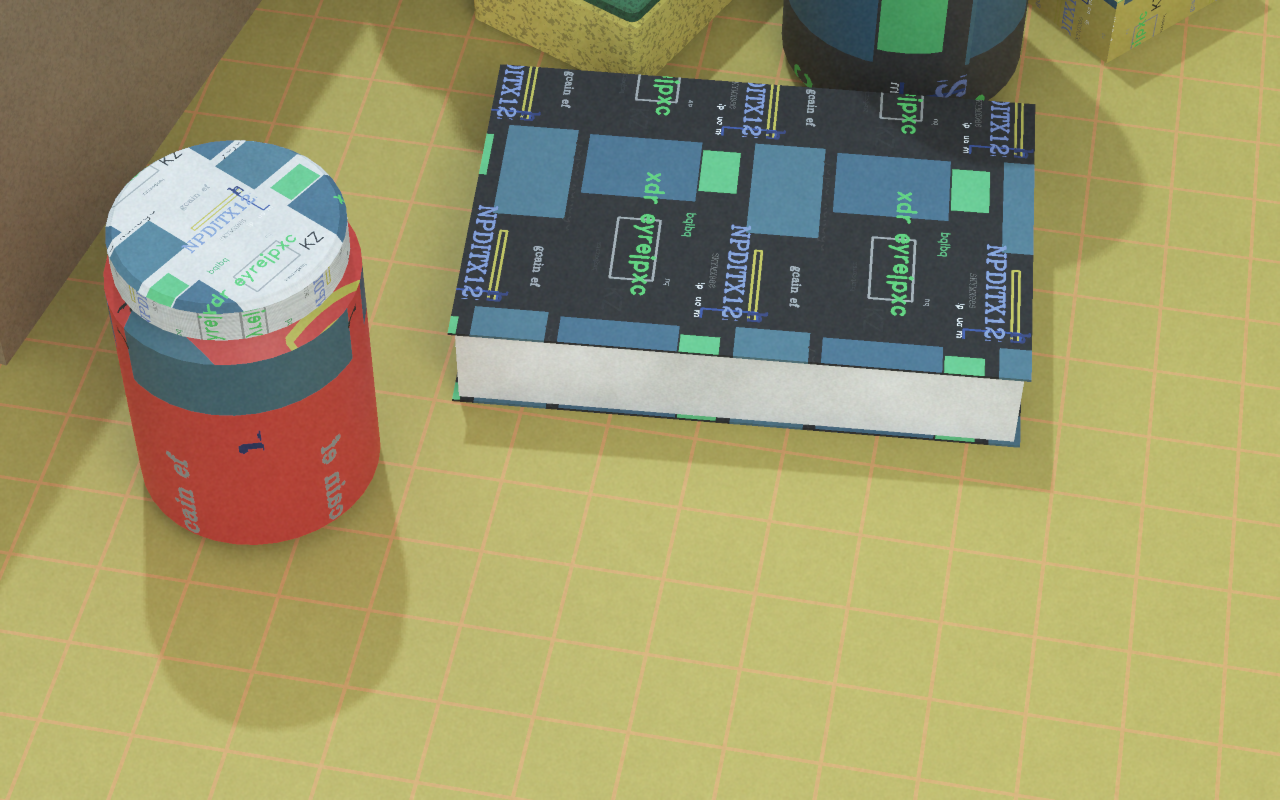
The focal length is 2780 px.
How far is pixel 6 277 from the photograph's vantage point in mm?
878

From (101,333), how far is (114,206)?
121mm

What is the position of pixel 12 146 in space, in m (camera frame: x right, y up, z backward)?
(-0.193, 0.078, -0.857)

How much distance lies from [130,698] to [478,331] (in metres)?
0.155

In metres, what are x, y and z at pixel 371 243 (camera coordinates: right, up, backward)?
(-0.090, 0.052, -0.931)

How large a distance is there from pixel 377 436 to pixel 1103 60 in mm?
309

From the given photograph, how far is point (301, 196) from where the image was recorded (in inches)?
31.24

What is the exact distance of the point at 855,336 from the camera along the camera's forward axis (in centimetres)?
86.2

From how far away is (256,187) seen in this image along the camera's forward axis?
0.796 m

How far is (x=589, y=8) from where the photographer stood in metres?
0.960

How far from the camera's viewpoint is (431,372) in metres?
0.894

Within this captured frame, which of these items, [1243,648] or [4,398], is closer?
[1243,648]

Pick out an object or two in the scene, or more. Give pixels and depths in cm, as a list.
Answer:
- jar [243,341]: 77.8 cm

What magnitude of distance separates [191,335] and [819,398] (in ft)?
0.673

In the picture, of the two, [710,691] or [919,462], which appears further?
[919,462]

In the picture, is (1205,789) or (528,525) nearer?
(1205,789)

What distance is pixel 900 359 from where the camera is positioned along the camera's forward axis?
0.856 metres

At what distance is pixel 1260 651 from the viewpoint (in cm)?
82.6
